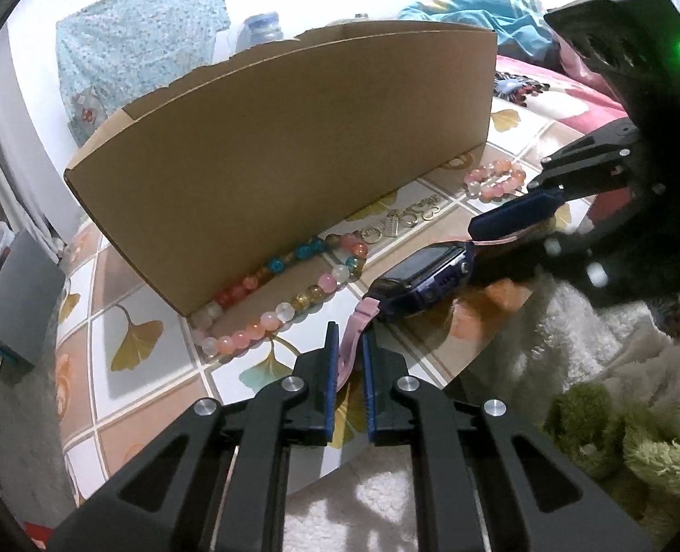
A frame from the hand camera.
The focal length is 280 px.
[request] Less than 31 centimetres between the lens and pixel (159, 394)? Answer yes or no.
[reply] Yes.
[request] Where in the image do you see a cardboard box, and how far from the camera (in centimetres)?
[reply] (293, 153), 13.5 centimetres
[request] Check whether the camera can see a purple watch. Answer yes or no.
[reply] Yes.
